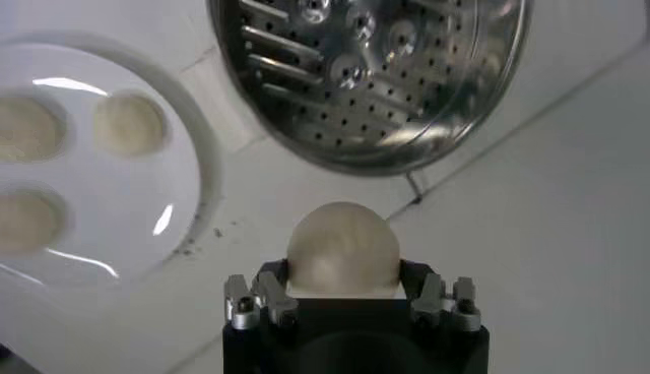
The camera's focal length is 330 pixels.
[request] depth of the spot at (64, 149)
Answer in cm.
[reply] 44.4 cm
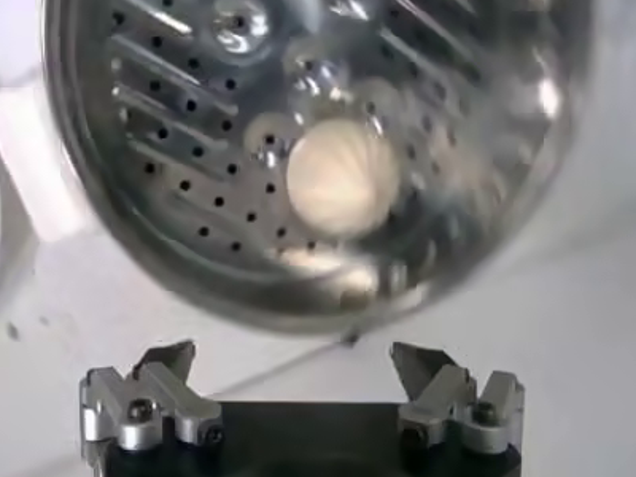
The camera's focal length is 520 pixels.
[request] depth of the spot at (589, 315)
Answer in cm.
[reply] 47.7 cm
